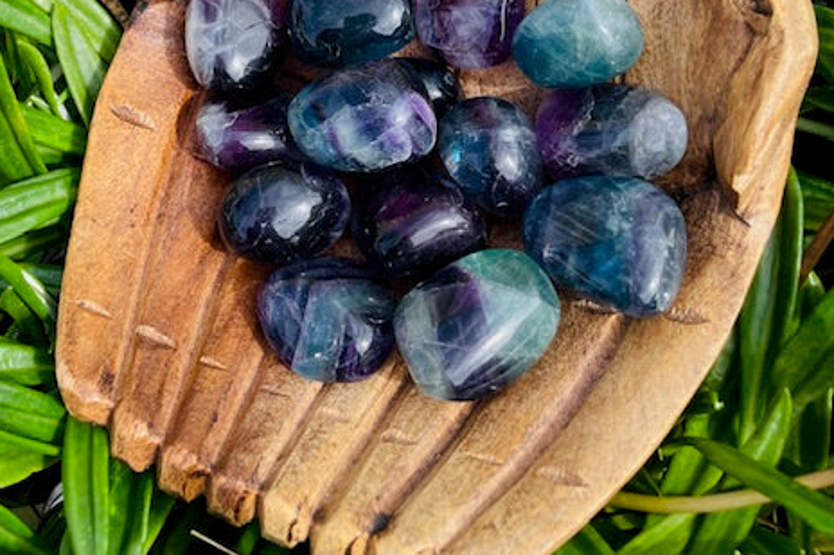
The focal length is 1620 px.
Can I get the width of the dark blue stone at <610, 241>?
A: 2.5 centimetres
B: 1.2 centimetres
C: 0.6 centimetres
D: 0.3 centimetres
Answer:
A
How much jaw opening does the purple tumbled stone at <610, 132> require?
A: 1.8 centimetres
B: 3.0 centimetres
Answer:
A
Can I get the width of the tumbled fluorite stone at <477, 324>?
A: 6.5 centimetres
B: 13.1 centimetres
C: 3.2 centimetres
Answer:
C
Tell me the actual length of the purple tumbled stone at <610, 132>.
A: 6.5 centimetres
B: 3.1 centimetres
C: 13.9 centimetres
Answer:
B
